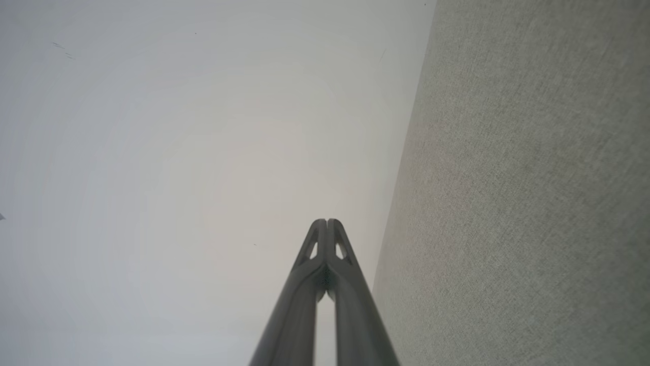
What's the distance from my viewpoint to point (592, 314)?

11.6 centimetres

